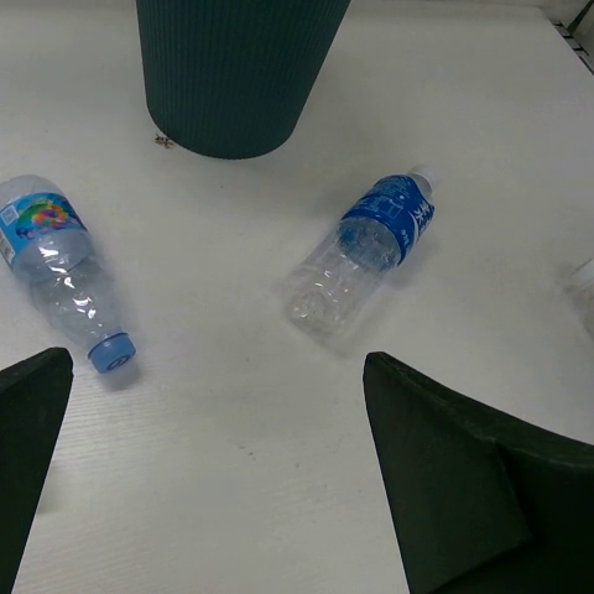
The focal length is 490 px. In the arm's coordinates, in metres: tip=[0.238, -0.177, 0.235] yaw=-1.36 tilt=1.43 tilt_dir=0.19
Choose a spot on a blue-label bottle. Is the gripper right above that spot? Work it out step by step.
Blue-label bottle: pixel (369, 248)
Spot straight below the gripper: (168, 490)
Gap right in the image ≈ 0.154 m
Gap up in the image ≈ 0.194 m
Image right, in the arm's axes = (cos(yaw), sin(yaw)) = (cos(-1.36), sin(-1.36)) = (0.209, -0.978)
Image up, in the arm's axes = (-sin(yaw), cos(yaw)) = (0.978, 0.209)
Move = gap right × image right + gap up × image up = 0.154 × (0.209, -0.978) + 0.194 × (0.978, 0.209) = (0.222, -0.110) m
New position = tip + move = (0.238, -0.177) + (0.222, -0.110) = (0.460, -0.287) m
Distance to move = √(0.222² + (-0.110)²) = 0.248 m
Lined up (within 0.02 m)? 0.248 ≥ 0.02, so no
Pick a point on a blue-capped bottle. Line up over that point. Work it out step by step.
Blue-capped bottle: pixel (52, 266)
Spot straight below the gripper: (168, 490)
Gap right in the image ≈ -0.097 m
Gap up in the image ≈ 0.140 m
Image right, in the arm's axes = (cos(yaw), sin(yaw)) = (cos(-1.36), sin(-1.36)) = (0.209, -0.978)
Image up, in the arm's axes = (-sin(yaw), cos(yaw)) = (0.978, 0.209)
Move = gap right × image right + gap up × image up = -0.097 × (0.209, -0.978) + 0.140 × (0.978, 0.209) = (0.117, 0.124) m
New position = tip + move = (0.238, -0.177) + (0.117, 0.124) = (0.355, -0.053) m
Distance to move = √(0.117² + 0.124²) = 0.170 m
Lined up to begin with (within 0.02 m)? 0.170 ≥ 0.02, so no
